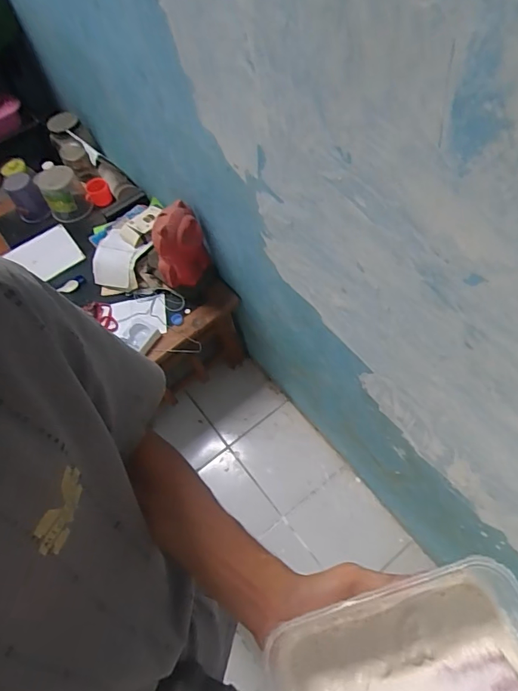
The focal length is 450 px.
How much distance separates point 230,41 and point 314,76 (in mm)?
192

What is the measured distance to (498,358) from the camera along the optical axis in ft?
1.960

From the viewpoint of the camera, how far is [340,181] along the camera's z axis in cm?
64.2

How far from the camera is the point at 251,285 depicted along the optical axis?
4.212 ft

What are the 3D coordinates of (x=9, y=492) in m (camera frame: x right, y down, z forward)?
(-0.142, 0.084, 0.254)

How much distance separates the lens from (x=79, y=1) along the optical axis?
105.7cm

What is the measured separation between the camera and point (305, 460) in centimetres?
160.5

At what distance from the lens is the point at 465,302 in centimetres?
57.5

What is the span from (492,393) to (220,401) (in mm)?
1171

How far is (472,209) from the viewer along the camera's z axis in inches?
18.84

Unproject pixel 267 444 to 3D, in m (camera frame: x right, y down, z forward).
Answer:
(0.032, 0.364, 1.647)

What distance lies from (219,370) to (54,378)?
1488mm

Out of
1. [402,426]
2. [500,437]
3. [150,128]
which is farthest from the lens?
[150,128]

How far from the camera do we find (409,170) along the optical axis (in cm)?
51.8

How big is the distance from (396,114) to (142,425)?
0.433 meters

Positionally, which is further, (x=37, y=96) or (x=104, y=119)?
(x=37, y=96)

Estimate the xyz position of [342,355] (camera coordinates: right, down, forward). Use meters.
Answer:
(0.192, 0.023, 1.029)

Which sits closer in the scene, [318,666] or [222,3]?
[318,666]

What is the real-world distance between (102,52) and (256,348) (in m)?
0.998

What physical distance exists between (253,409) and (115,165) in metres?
1.009

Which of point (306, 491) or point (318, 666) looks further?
point (306, 491)

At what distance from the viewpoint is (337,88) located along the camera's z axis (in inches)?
21.80

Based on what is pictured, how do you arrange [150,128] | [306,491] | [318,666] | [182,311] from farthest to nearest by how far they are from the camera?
1. [306,491]
2. [182,311]
3. [150,128]
4. [318,666]
